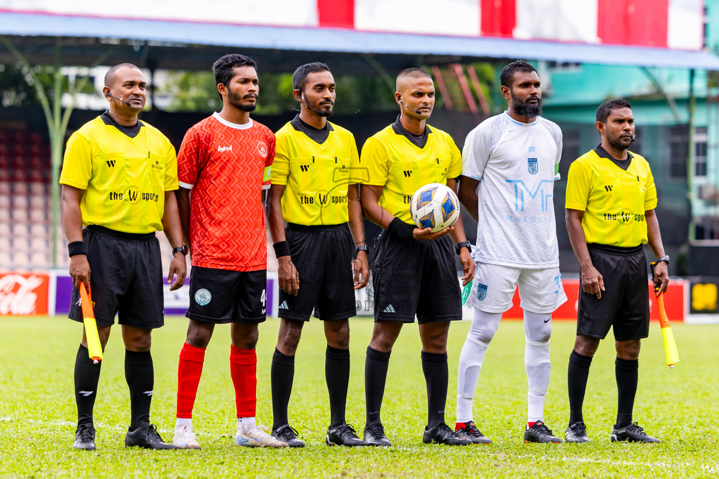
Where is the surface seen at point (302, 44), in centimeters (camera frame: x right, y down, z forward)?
(-110, -376, 3095)

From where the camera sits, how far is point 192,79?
2918 inches

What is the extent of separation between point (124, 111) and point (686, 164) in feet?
101

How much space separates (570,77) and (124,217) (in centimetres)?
5398

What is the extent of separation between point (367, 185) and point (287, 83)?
168ft

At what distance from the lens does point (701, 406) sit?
12633 mm

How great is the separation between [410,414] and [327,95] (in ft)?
10.8

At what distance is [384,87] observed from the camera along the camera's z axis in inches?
2317

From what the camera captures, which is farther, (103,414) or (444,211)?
(103,414)

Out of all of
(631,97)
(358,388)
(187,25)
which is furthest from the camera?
(631,97)

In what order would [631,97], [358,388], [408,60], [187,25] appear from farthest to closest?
[631,97] → [408,60] → [187,25] → [358,388]

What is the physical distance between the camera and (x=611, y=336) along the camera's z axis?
24.5m

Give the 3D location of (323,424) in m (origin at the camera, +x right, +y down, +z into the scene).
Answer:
(-0.24, 1.25, 10.77)

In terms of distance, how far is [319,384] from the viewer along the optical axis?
586 inches

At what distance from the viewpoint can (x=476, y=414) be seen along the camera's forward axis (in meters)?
11.8

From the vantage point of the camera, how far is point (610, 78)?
59.6 meters

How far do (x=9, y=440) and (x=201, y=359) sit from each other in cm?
119

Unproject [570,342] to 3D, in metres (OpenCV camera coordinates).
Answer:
(3.01, 1.47, 22.89)

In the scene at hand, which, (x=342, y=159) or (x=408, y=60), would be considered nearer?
(x=342, y=159)

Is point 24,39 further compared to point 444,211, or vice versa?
point 24,39

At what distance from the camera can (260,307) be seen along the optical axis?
9023mm

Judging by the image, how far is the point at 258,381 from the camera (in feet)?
49.7

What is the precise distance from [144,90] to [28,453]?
209 centimetres
